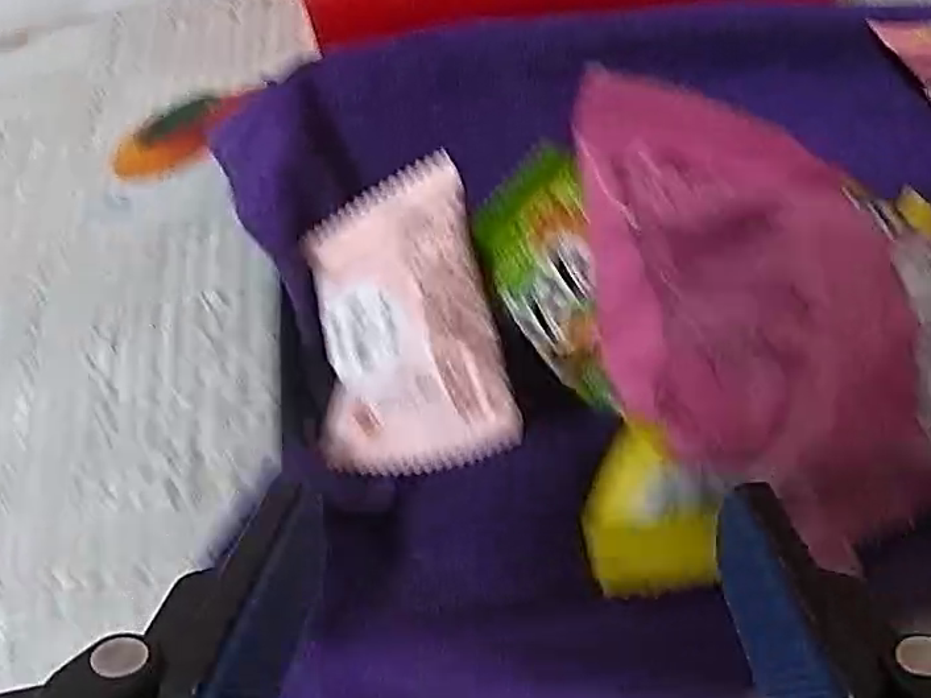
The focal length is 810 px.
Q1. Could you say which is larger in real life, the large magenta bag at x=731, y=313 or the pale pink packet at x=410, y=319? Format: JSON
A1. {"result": "large magenta bag"}

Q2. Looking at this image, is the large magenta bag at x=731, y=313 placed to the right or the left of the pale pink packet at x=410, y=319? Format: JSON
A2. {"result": "right"}

